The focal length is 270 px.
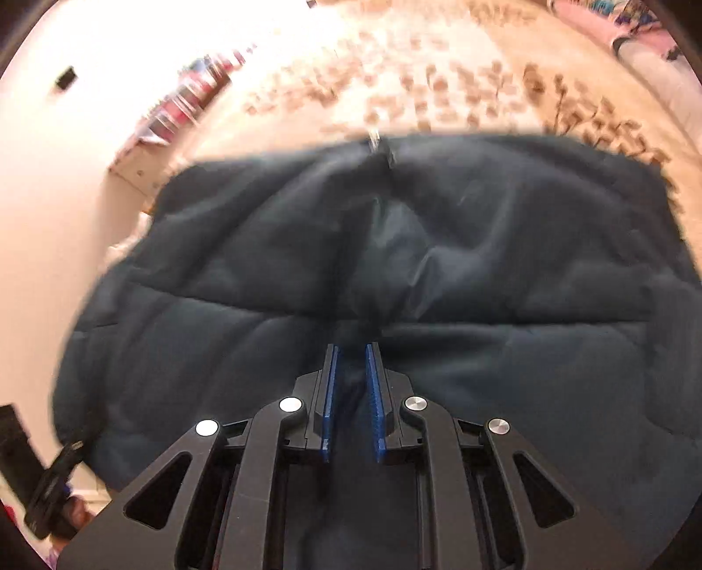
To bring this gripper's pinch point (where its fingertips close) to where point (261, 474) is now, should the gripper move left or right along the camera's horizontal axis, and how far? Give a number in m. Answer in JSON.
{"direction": "left", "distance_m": 0.020}

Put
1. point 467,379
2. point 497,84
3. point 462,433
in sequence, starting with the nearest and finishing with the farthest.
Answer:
point 462,433 < point 467,379 < point 497,84

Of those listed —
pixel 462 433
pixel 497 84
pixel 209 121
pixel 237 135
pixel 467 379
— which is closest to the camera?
pixel 462 433

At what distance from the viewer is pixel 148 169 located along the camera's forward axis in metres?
1.06

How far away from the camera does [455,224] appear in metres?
0.14

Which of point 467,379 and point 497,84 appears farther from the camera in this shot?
point 497,84

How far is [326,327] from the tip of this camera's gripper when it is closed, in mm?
23

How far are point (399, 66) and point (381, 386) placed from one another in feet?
1.40

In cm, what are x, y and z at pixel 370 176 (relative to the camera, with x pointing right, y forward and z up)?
(1.3, 15.2, 6.7)

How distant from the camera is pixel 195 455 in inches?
1.98

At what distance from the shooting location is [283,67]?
470mm

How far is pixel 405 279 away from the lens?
13.5 cm

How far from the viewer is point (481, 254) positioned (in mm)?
123

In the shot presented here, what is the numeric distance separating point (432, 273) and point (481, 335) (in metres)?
0.04

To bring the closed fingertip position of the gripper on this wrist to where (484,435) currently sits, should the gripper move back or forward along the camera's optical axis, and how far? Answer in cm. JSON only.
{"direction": "back", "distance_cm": 6.8}

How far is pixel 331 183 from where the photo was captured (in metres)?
0.15

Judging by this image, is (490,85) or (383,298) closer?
(383,298)

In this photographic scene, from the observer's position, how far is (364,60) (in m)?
0.34

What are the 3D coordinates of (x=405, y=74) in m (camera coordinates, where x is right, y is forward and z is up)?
(0.079, 0.285, 0.299)

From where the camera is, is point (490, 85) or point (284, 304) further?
point (490, 85)

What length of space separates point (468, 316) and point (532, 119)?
24.3 centimetres

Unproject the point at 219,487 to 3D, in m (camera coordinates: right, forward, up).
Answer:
(-0.033, 0.050, -0.051)

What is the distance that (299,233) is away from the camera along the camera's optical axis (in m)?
0.15

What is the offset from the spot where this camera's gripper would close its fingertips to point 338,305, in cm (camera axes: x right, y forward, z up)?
(-0.6, 1.2, 2.8)

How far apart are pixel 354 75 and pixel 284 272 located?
371mm

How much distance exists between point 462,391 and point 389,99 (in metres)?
0.32

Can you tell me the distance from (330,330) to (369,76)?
381 millimetres
